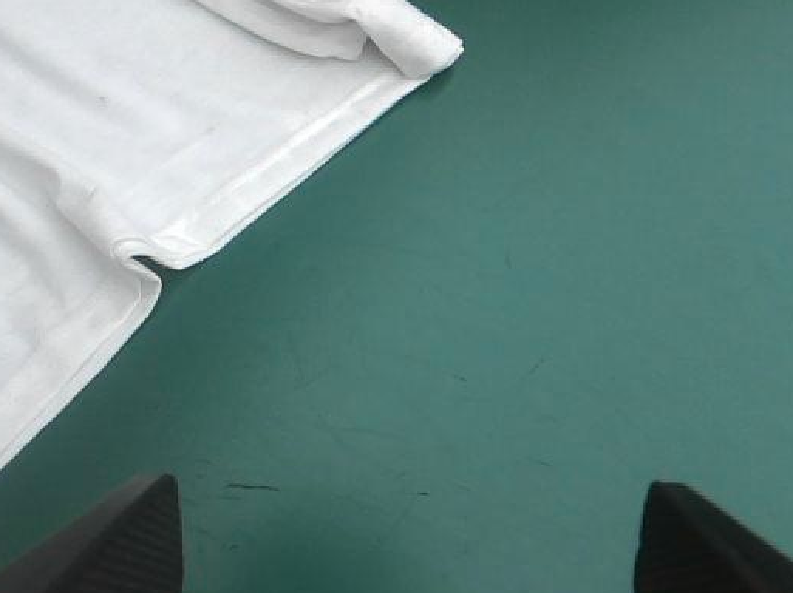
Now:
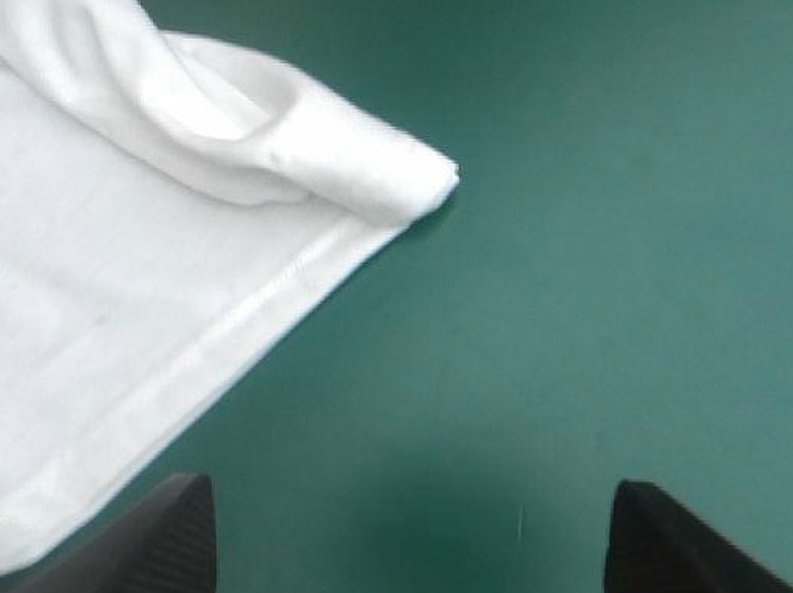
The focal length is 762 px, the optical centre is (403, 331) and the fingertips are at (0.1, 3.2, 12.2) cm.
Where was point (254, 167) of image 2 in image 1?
[341, 19]
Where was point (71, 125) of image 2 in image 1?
[182, 0]
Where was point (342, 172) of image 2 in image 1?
[397, 27]
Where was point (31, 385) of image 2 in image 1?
[162, 168]
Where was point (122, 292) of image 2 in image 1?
[226, 112]
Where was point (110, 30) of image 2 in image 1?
out of view
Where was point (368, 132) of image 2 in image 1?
[409, 8]
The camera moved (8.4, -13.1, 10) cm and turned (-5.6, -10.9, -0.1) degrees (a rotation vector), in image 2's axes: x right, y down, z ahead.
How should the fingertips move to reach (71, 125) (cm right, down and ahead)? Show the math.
In image 1: (182, 0)
Lens distortion: small
With the camera's turn undone = (182, 0) rotated by (5.6, 10.9, 0.1) degrees = (327, -79)
Shift in x = 327 - 71 = 256 px
Pixels from centre = 327 - 403 = -76 px
Depth = (focal length * move right - pixels from centre * move ahead) / shift = (762 * 8.4 - (-76) * 10) / 256 = (6400.8 - (-760)) / 256 = 7160.8 / 256 = 28.0 cm
Right of the camera ≈ -12.0 cm
Down from the camera ≈ -7.5 cm
Offset = (right, down, depth) - fingertips = (-12.0, -7.5, 28.0) - (0.1, 3.2, 12.2) = (-12.1, -10.7, 15.8) cm
Between the fingers? no
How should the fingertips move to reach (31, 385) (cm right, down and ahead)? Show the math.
In image 1: (162, 168)
Lens distortion: small
With the camera's turn undone = (162, 168) rotated by (5.6, 10.9, 0.1) degrees = (311, 96)
Shift in y = 96 - 385 = -289 px
Pixels from centre = 96 - 331 = -235 px
Depth = (focal length * move down - pixels from centre * move ahead) / shift = (762 * (-13.1) - (-235) * 10) / (-289) = (-9982.2 - (-2350)) / (-289) = -7632.2 / (-289) = 26.4 cm
Right of the camera ≈ -12.7 cm
Down from the camera ≈ 1.8 cm
Offset = (right, down, depth) - fingertips = (-12.7, 1.8, 26.4) - (0.1, 3.2, 12.2) = (-12.8, -1.4, 14.2) cm
Between the fingers? no
